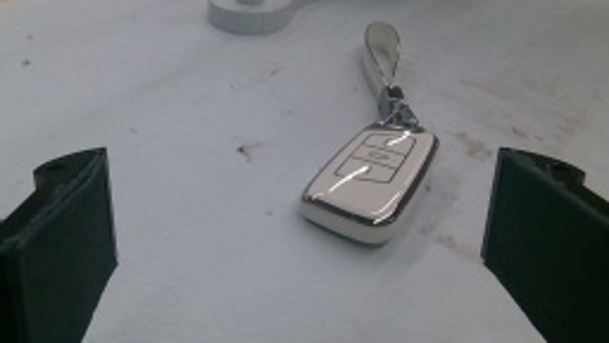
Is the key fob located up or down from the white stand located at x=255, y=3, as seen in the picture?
Down

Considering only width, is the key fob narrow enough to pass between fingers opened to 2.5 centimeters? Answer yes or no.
No

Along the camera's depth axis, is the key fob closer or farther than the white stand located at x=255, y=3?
Closer

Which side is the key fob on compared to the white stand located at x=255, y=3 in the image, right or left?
Right

